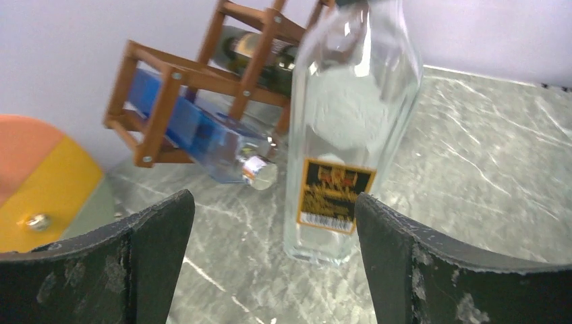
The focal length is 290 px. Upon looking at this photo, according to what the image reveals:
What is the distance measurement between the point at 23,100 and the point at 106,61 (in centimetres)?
13.9

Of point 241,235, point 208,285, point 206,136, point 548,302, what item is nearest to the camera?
point 548,302

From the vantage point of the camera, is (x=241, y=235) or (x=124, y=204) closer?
(x=241, y=235)

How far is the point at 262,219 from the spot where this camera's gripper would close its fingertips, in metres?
0.30

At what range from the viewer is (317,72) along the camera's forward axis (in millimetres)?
167

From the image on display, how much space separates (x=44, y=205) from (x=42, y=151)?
0.07m

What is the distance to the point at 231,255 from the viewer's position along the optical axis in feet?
1.35

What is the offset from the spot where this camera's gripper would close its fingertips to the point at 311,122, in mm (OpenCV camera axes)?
(22, -43, 33)

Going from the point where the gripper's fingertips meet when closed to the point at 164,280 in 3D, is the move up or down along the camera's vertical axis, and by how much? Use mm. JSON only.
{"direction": "down", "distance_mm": 29}

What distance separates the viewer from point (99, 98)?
1.739ft

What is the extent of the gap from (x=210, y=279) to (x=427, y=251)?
0.37 meters

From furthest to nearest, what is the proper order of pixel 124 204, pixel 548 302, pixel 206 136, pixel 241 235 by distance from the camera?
pixel 124 204 > pixel 241 235 > pixel 206 136 > pixel 548 302

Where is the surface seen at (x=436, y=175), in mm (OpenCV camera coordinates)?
(230, 18, 440)

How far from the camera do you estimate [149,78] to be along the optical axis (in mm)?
425

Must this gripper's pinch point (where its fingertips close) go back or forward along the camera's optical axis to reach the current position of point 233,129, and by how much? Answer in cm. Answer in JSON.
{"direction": "forward", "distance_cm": 18.0}

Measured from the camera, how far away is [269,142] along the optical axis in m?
0.34

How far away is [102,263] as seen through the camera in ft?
0.25

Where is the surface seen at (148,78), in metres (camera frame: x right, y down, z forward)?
(-0.202, -0.125, 0.426)

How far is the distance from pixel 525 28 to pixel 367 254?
2.115ft

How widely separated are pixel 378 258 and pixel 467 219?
345 mm

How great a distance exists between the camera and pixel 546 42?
52.8cm

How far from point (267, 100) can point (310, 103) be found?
0.916ft

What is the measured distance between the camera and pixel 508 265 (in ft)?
0.21

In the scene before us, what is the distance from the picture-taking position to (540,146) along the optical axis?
443 millimetres

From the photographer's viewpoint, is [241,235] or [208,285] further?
[241,235]

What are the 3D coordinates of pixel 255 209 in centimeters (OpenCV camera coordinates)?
(-4.6, 7.2, 45.7)

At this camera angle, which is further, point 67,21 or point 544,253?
point 67,21
